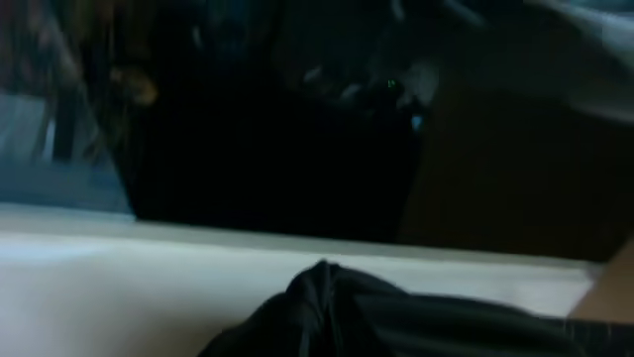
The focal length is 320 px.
> Tell me the distance from the viewpoint to the point at (x=395, y=273). Measure in cm. Reply in plain English.
Relative to the camera, the point at (x=395, y=273) sits at a depth of 57.5 cm.
> Less than 70 cm between the lens and the point at (x=145, y=39)?
yes
> Please tell me the depth of the point at (x=47, y=62) as seen from the camera. Measure in cm. Reply in plain English.
The point at (x=47, y=62) is at a depth of 35.0 cm.
> Give the depth of the point at (x=466, y=260) relative to the camera. Measure in cm. Reply in plain English.
The depth of the point at (x=466, y=260) is 66.0 cm.
